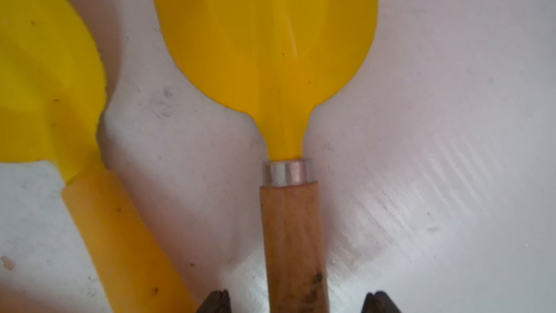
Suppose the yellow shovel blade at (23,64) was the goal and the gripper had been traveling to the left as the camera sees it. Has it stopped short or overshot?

stopped short

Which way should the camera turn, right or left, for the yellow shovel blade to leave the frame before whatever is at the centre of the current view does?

right

